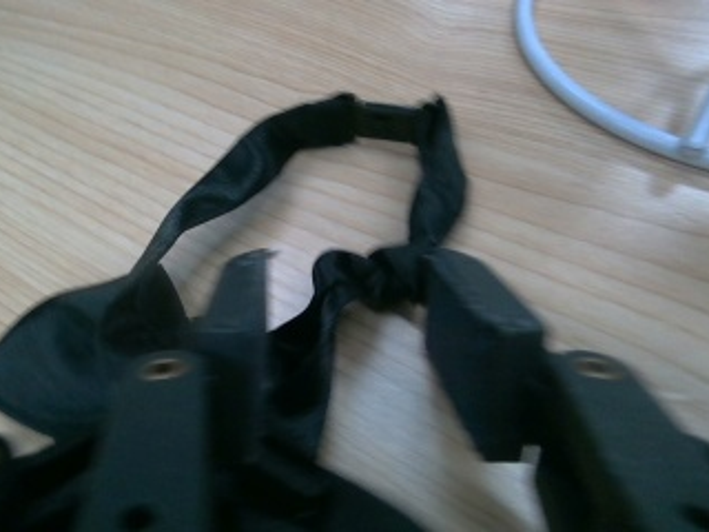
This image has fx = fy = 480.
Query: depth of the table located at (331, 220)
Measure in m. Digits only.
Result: 0.13
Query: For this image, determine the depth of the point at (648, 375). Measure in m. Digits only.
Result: 0.10
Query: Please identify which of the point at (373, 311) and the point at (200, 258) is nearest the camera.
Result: point at (373, 311)
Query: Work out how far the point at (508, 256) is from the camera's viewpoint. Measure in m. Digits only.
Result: 0.12
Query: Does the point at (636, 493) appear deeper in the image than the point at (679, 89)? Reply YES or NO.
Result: NO
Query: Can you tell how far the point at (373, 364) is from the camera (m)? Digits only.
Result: 0.11
